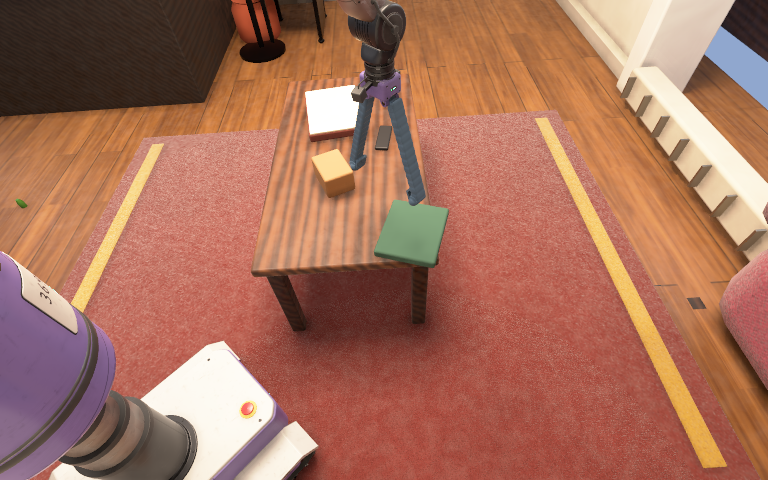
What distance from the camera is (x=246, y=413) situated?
1089 millimetres

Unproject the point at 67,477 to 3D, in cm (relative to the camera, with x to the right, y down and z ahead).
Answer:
(-80.4, 60.3, 102.0)

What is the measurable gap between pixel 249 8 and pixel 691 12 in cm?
259.2

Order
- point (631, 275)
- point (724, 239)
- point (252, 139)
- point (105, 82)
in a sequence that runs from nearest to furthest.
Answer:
point (631, 275)
point (724, 239)
point (252, 139)
point (105, 82)

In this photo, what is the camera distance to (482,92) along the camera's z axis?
2493 mm

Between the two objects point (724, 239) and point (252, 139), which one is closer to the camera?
point (724, 239)

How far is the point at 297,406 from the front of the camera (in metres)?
1.336

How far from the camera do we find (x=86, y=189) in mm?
2099

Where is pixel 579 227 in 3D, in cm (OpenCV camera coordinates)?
(85.6, -5.5, 175.8)

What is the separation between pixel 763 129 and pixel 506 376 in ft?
6.793

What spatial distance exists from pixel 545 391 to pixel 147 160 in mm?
2224

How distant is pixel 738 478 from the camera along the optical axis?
115.0 centimetres

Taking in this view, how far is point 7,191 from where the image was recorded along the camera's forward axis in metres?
2.120

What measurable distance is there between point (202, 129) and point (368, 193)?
155.5 cm

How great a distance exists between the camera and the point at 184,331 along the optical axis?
1531 mm

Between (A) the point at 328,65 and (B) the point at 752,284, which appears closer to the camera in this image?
(B) the point at 752,284

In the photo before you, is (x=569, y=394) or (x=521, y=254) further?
(x=521, y=254)

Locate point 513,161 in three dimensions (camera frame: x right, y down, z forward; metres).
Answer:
(0.662, -0.401, 2.051)

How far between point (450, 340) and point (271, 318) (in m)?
0.684

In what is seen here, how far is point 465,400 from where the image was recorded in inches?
52.03

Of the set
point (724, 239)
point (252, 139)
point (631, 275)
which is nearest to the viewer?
point (631, 275)

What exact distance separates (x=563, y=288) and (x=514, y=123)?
3.559 feet

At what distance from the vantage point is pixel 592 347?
4.639ft
